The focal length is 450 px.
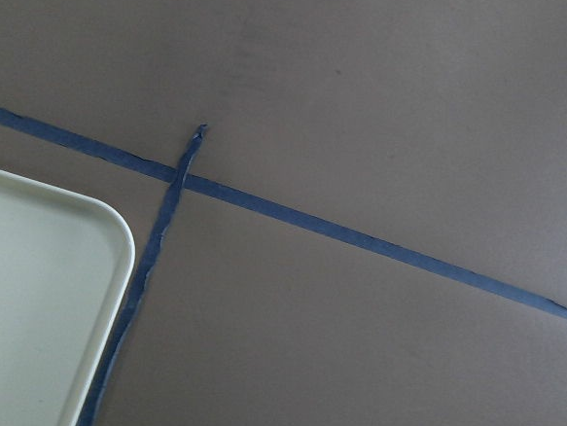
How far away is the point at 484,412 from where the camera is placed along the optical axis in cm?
31.6

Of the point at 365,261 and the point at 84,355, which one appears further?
the point at 365,261

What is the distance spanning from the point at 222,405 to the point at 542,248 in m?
0.261

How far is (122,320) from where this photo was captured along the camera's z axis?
0.273 metres

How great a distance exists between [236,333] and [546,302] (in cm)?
23.4

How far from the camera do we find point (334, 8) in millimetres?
329

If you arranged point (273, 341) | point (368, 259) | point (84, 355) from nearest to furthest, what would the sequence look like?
point (84, 355) < point (273, 341) < point (368, 259)

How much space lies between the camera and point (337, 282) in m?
0.305

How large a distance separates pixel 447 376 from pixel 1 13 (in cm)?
37.5

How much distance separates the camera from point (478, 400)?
12.44 inches

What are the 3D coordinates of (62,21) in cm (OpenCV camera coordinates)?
(-13.9, -12.0, 28.8)

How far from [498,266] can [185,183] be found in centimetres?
23.4

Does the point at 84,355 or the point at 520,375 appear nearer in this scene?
the point at 84,355

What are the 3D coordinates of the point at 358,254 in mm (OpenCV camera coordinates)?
(52, 28, 310)

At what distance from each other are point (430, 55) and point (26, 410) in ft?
1.161

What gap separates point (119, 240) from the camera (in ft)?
0.895

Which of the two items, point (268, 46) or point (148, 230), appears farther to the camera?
point (268, 46)

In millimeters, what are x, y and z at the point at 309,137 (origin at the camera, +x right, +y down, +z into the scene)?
(18, -52, 313)

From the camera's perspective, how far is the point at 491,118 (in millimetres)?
346

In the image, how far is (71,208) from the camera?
271 mm

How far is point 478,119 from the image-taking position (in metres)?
0.343

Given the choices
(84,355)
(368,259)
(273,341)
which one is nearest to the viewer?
(84,355)

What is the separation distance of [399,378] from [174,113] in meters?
0.232
